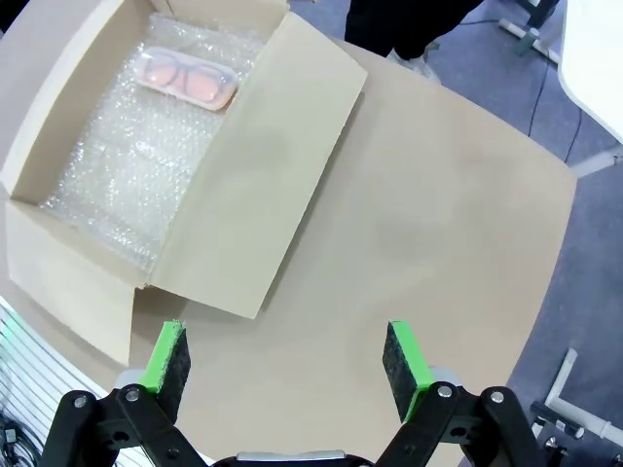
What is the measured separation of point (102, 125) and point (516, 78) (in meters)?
1.640

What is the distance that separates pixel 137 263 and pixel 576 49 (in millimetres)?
808

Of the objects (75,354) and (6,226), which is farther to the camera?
(75,354)

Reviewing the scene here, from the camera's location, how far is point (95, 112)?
42.5cm

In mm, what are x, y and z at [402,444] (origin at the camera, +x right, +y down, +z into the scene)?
(22, 49, 73)

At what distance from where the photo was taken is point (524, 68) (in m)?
1.326

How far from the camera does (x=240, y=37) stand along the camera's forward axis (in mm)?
413

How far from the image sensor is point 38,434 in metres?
0.538

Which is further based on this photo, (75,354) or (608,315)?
(608,315)

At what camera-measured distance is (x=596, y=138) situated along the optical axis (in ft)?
4.204

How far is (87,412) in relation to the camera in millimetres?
77

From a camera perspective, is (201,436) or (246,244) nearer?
(246,244)

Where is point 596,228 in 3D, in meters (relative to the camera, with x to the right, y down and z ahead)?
(1.299, -0.054, 1.242)

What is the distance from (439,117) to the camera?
431mm

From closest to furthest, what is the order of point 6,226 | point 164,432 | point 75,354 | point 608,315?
point 164,432
point 6,226
point 75,354
point 608,315

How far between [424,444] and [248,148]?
32.4 cm

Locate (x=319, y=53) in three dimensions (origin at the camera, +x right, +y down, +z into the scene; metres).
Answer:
(0.009, -0.219, 0.373)

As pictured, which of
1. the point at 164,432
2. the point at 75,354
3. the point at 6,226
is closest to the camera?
the point at 164,432

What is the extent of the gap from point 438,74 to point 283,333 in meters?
1.358

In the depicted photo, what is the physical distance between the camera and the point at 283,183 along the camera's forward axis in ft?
1.232

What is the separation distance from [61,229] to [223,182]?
224mm

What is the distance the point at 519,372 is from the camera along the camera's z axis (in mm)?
1195

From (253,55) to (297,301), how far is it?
1.050ft
